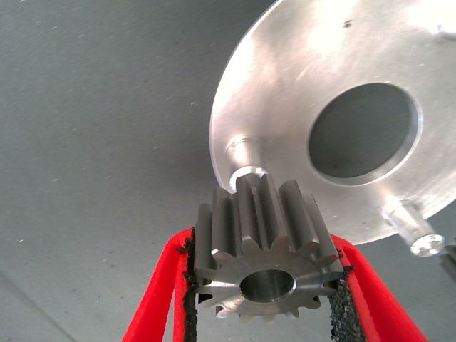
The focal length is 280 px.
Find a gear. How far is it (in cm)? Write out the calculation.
Position in the image: (266, 256)
Opposite edges: (195, 256), (331, 238)
Size in the image = √((331 - 195)² + (256 - 238)²) = 137 px
Actual size ≈ 3.7 cm
Distance = focal length · actual size / size in the image = 280 · 3.7 / 137 = 7.6 cm
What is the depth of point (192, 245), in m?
0.080
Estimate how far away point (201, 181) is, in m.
0.141
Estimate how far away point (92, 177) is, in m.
0.137
